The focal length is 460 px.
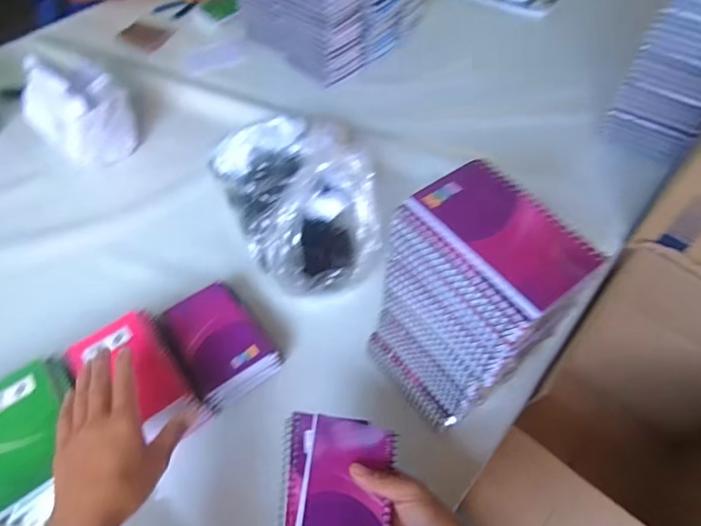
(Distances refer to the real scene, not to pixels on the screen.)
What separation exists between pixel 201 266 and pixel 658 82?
2.469 feet

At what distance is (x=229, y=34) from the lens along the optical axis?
102.4cm

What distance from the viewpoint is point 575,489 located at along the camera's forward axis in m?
0.59

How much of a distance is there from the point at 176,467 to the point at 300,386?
0.16 m

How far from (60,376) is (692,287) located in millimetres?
859

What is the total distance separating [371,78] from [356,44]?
6.75 inches

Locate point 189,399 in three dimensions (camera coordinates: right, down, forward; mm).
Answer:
(-171, 145, 486)

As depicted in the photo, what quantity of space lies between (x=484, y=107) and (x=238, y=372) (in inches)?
31.39

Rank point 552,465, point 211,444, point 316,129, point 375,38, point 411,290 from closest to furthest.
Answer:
point 411,290
point 211,444
point 552,465
point 316,129
point 375,38

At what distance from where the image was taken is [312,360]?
582 mm

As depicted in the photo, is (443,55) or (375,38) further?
(443,55)

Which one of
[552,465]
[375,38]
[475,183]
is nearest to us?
[475,183]

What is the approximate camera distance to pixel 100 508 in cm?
33.1

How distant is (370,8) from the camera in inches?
34.29

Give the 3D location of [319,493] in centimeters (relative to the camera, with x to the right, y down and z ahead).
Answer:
(-2.6, 19.4, 38.5)

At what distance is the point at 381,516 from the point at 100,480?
22.7 cm

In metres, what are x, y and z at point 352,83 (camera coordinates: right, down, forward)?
(0.005, -0.416, 1.058)

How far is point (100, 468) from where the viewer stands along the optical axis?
342mm

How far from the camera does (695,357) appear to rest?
724mm

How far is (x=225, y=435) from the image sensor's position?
515 millimetres

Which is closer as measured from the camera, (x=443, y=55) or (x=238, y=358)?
(x=238, y=358)

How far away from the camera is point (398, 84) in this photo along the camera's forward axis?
1.07m
